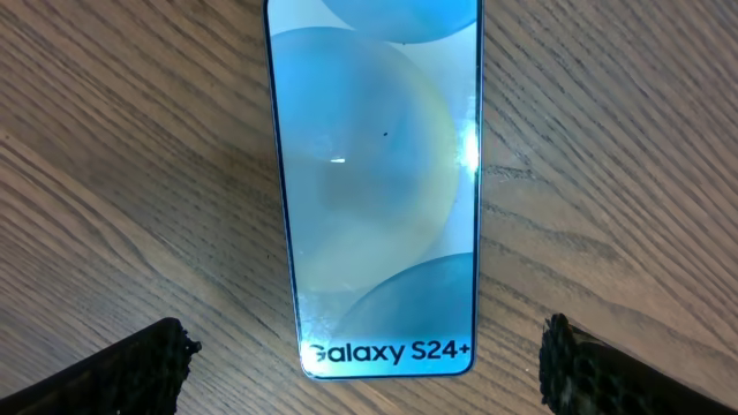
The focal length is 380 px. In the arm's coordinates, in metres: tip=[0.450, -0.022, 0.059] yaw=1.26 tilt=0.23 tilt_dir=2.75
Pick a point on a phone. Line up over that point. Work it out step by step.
Phone: pixel (375, 61)
Going straight down, the gripper lands at: (365, 262)
Gap right in the picture ≈ 0.003 m
Gap up in the picture ≈ 0.076 m
Picture right, in the arm's axes = (cos(yaw), sin(yaw)) = (cos(1.26), sin(1.26)) = (0.306, 0.952)
Picture up, in the arm's axes = (-sin(yaw), cos(yaw)) = (-0.952, 0.306)
Move = gap right × picture right + gap up × picture up = 0.003 × (0.306, 0.952) + 0.076 × (-0.952, 0.306) = (-0.071, 0.026) m
Target = tip + move = (0.450, -0.022) + (-0.071, 0.026) = (0.379, 0.004) m
Distance to move = √((-0.071)² + 0.026²) = 0.076 m
Lined up to begin with (within 0.02 m)? 0.076 ≥ 0.02, so no
